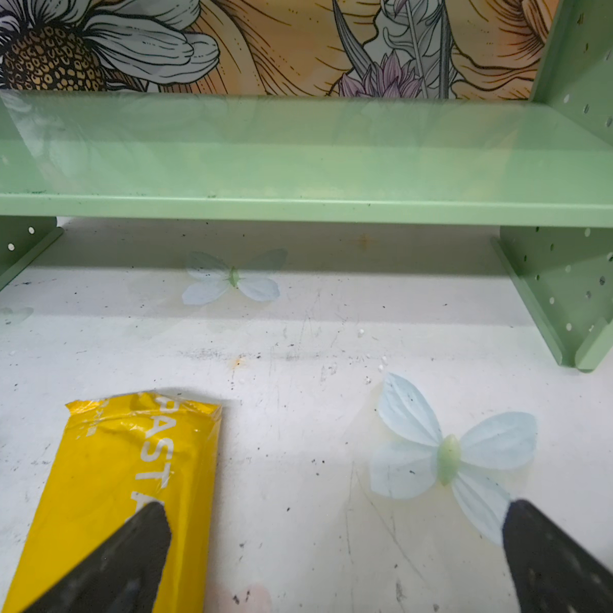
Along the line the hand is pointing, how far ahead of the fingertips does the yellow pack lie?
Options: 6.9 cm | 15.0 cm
6.9 cm
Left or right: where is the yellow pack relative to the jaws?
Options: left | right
left
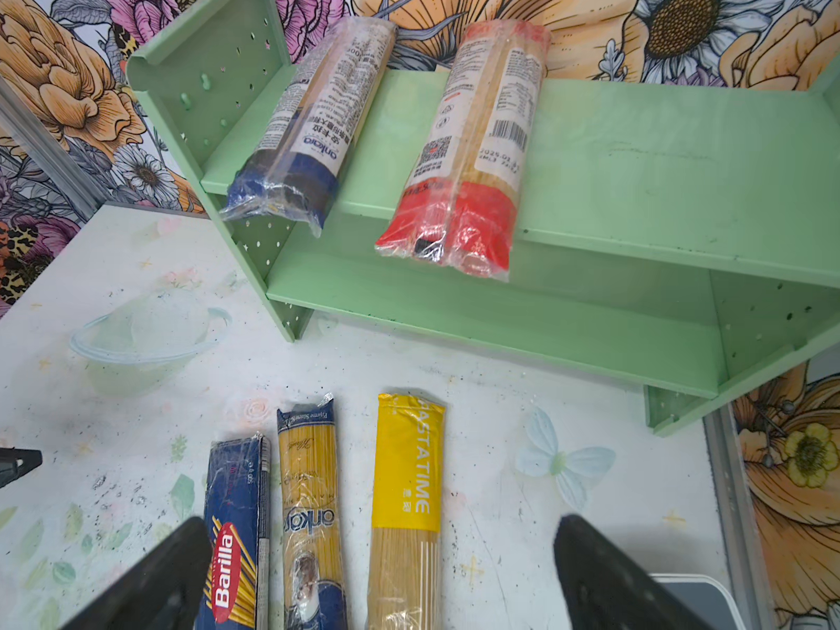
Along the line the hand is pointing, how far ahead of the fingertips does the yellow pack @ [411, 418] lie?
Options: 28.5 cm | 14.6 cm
28.5 cm
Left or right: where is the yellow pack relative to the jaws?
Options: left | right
right
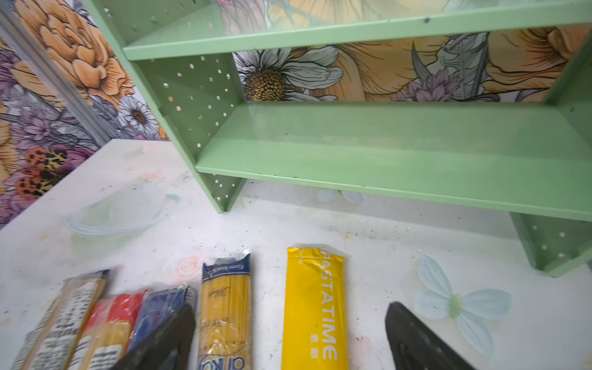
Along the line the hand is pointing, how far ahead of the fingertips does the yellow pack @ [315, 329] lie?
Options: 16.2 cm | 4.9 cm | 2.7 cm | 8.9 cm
8.9 cm
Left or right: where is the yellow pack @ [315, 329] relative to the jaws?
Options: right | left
right
